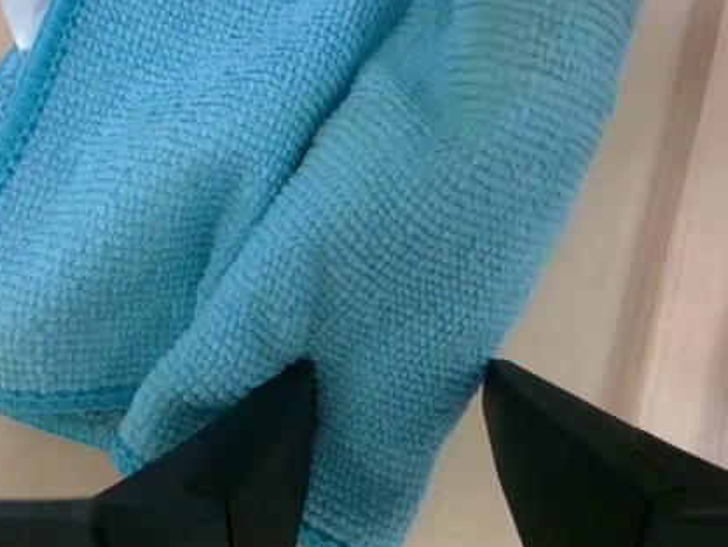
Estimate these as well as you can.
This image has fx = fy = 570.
Measured from the camera, is the surface at x=463, y=434 farther than the surface at x=264, y=514? Answer yes or no.
Answer:
yes
Estimate depth: the surface at x=306, y=334.
Answer:
~9.8 cm
Distance, the surface at x=381, y=210 to the surface at x=306, y=334?
Answer:
~2.5 cm
Compute the depth of the surface at x=505, y=215 in camera coordinates.
Answer:
~9.9 cm
Guess how far the surface at x=252, y=144 is from the lens.
Answer:
~10.1 cm
